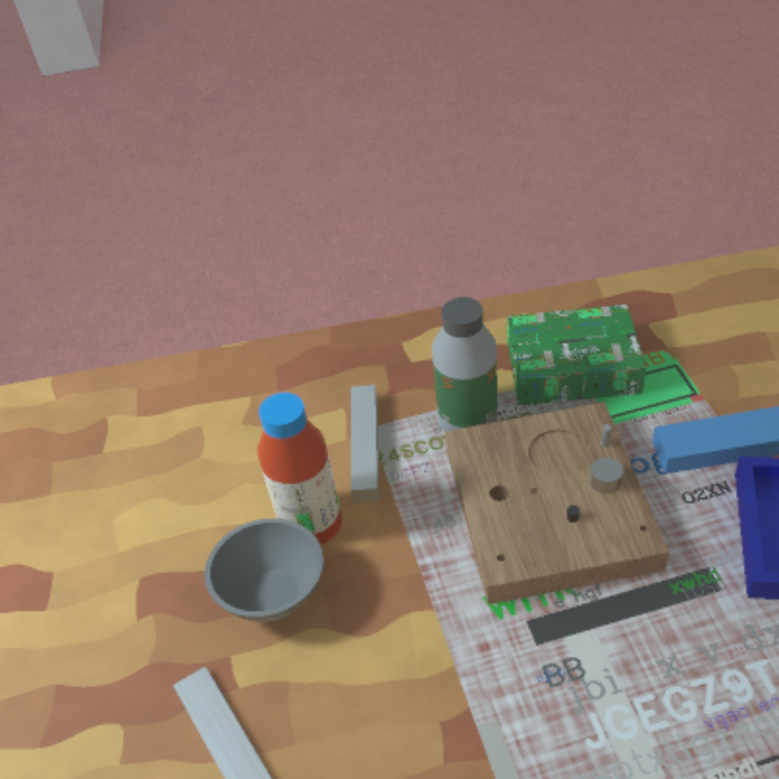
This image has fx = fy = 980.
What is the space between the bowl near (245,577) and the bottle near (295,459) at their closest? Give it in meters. 0.005 m.
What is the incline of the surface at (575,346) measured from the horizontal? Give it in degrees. 0 deg.
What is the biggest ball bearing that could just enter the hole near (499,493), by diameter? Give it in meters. 0.015 m.
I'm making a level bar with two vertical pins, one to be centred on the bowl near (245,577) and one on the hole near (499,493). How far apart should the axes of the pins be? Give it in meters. 0.178 m.
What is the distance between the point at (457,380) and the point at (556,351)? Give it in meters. 0.108 m.
